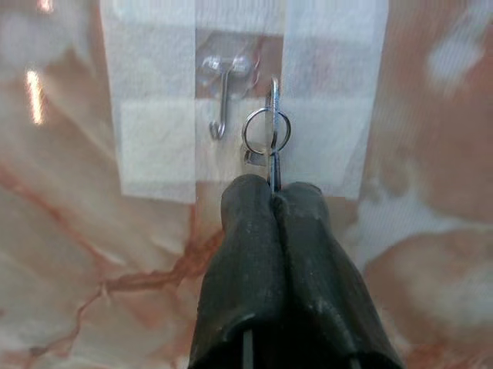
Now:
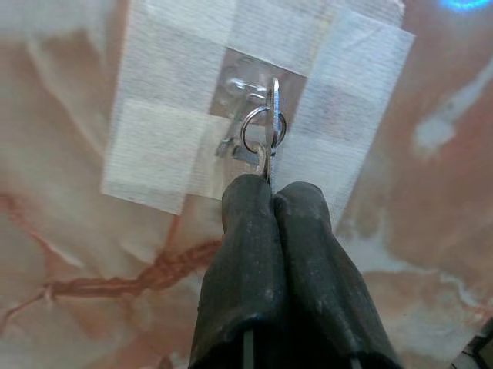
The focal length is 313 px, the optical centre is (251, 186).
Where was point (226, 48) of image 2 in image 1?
[195, 29]
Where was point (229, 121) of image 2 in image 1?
[216, 101]
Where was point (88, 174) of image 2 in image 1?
[107, 178]
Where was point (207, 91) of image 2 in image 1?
[188, 76]
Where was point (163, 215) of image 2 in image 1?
[181, 206]
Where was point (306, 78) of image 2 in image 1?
[282, 35]
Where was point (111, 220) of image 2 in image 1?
[137, 218]
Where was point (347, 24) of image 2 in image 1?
out of view
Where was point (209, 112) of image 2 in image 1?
[196, 97]
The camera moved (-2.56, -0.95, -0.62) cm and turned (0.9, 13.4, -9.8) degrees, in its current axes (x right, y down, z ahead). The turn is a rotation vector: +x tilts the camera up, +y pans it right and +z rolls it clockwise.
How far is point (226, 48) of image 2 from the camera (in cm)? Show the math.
In image 1: (195, 29)
Lens distortion: small
Without the rotation = (195, 29) rotated by (-0.9, -13.4, 9.8) degrees = (146, 12)
Parallax in x = 146 - 226 = -80 px
Pixels from centre = 146 - 251 = -105 px
Depth = (focal length · move right - pixels from centre · move ahead) / parallax = (313 · (-2.56) - (-105) · (-0.62)) / (-80) = (-801.28 - 65.1) / (-80) = -866.38 / (-80) = 10.8 cm
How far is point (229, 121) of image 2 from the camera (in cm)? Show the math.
In image 1: (216, 101)
Lens distortion: small
Without the rotation = (216, 101) rotated by (-0.9, -13.4, 9.8) degrees = (155, 91)
Parallax in x = 155 - 229 = -74 px
Pixels from centre = 155 - 251 = -96 px
Depth = (focal length · move right - pixels from centre · move ahead) / parallax = (313 · (-2.56) - (-96) · (-0.62)) / (-74) = (-801.28 - 59.52) / (-74) = -860.8 / (-74) = 11.6 cm
